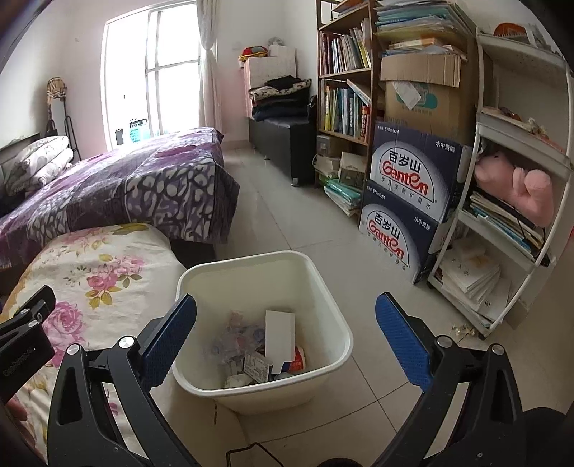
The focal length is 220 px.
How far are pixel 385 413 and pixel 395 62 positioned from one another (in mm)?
950

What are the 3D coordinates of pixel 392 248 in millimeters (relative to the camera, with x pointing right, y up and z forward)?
(376, -49, 730)

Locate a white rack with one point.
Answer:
(509,230)

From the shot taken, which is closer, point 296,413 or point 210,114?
point 296,413

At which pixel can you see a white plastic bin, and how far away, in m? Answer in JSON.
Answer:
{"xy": [334, 344], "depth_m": 0.283}

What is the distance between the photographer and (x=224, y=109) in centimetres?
212.1

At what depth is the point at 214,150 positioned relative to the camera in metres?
0.817

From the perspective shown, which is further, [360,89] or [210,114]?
[210,114]

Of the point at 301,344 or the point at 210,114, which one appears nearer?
the point at 301,344

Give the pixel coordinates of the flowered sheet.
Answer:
(93, 273)

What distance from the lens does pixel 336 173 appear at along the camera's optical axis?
107.3 centimetres

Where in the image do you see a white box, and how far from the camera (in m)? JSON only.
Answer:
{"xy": [279, 335], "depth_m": 0.409}

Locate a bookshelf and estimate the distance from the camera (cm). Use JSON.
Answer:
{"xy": [344, 103], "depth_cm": 91.6}

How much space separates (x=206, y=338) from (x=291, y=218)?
28.91 inches

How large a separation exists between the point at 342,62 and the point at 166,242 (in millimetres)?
1004

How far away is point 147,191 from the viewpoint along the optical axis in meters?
0.526

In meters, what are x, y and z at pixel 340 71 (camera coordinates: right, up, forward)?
(0.246, 0.755, 0.796)

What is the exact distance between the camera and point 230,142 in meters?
2.343

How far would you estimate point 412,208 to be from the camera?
0.605 m

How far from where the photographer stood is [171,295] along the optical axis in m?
0.300

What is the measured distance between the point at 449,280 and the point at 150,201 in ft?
2.997

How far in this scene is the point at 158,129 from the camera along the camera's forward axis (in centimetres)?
206.6
